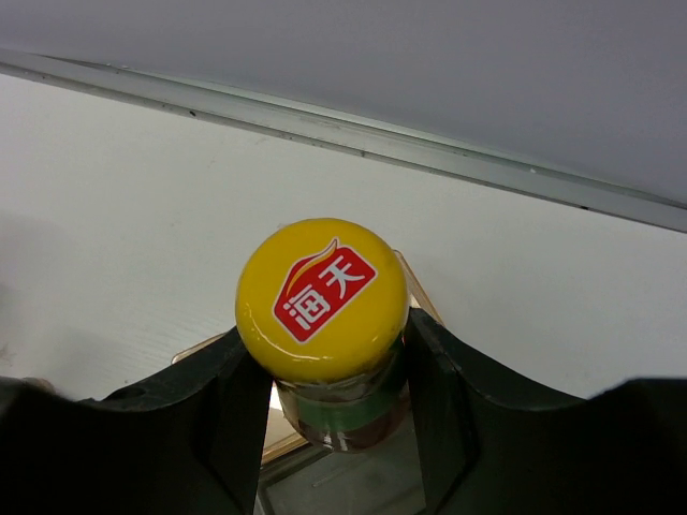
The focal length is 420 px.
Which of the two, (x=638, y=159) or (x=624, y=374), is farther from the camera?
(x=638, y=159)

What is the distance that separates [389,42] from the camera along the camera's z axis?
308 millimetres

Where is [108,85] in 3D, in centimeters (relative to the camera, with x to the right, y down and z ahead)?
(-24.9, -18.4, 45.1)

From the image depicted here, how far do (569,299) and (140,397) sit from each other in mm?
327

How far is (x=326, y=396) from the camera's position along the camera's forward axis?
0.103 meters

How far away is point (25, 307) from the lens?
0.349m

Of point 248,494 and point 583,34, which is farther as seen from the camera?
point 583,34

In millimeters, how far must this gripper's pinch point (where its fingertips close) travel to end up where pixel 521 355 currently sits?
213

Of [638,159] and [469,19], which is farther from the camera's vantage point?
[638,159]

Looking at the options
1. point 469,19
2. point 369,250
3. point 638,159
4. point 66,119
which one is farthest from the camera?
point 66,119

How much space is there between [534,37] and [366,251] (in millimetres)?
246

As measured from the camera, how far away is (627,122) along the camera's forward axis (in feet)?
0.990

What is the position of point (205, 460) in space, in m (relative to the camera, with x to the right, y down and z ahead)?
(-0.023, 0.035, 0.071)

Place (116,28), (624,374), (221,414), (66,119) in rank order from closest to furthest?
(221,414)
(624,374)
(116,28)
(66,119)

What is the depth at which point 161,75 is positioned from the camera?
443 mm

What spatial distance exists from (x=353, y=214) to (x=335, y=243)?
0.264 meters

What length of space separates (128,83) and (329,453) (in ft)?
1.380

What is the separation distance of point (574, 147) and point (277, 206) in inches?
9.93

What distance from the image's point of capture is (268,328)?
91mm

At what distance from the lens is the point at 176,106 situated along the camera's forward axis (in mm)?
431

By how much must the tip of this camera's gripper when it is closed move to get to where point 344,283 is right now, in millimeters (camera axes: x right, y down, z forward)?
(1, -15, -55)

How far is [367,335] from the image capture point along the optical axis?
8.9 cm

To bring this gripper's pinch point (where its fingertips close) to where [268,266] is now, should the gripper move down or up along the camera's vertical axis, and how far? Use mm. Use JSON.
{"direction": "up", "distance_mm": 18}

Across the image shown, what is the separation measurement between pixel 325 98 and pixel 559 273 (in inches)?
9.99

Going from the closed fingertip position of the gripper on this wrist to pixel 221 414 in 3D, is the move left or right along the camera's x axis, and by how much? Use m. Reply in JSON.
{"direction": "left", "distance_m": 0.022}

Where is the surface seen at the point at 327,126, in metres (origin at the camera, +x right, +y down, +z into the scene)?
(-0.011, -0.125, 0.406)

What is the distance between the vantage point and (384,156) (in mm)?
389
